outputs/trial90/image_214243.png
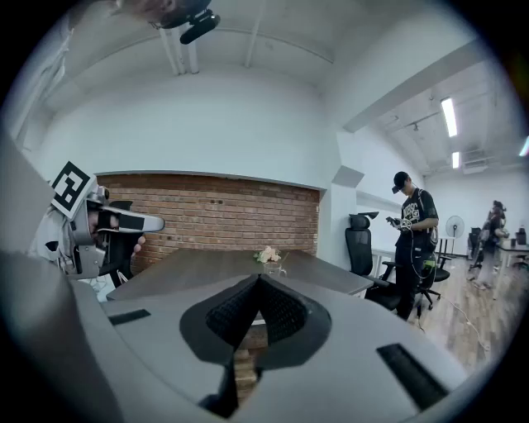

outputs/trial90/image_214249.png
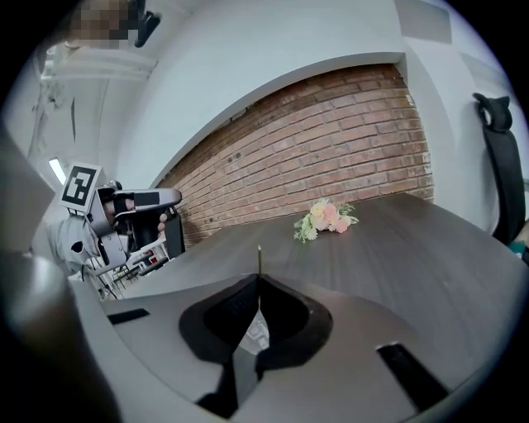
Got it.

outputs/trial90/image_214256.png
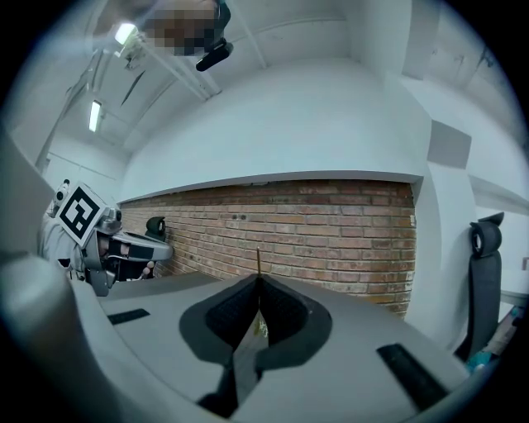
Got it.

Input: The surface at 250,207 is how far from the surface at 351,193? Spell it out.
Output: twenty-four inches
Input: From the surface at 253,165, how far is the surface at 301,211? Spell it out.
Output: fifteen inches
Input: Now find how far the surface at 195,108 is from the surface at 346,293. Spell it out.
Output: ninety-eight inches
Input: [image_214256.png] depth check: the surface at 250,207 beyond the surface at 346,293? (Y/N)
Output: Y
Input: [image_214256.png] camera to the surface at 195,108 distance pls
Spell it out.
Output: fifty-two inches
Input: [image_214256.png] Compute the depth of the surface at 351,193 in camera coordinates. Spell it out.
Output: twenty-four inches
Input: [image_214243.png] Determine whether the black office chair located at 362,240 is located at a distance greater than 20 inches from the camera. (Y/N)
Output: Y
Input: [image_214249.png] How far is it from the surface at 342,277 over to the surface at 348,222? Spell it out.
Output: nine inches
